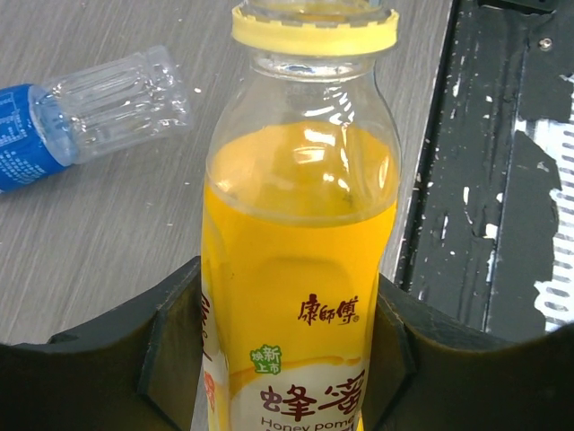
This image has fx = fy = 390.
Checking: how far is point <278, 395> from my camera right now?
A. 4.3 centimeters
B. 2.0 centimeters
C. 0.9 centimeters
D. 9.4 centimeters
Answer:
D. 9.4 centimeters
If you stretched a string from point <443, 197> straight to point <534, 98>, how long would it be?
A. 18.3 centimeters
B. 12.1 centimeters
Answer:
B. 12.1 centimeters
What's the distance from my viewpoint to point <277, 307>?
A. 8.3 centimeters
B. 19.7 centimeters
C. 12.8 centimeters
D. 5.4 centimeters
Answer:
A. 8.3 centimeters
How far off is point <352, 310> from whoever took this picture?
A. 8.4 centimeters
B. 5.7 centimeters
Answer:
A. 8.4 centimeters
Any idea how far point <414, 189> is from point <160, 123>?
A. 19.9 centimeters
B. 80.9 centimeters
C. 31.8 centimeters
D. 50.7 centimeters
Answer:
A. 19.9 centimeters
distance camera point <443, 197>
A. 30.7 centimeters
B. 133.3 centimeters
C. 81.7 centimeters
D. 50.0 centimeters
Answer:
A. 30.7 centimeters
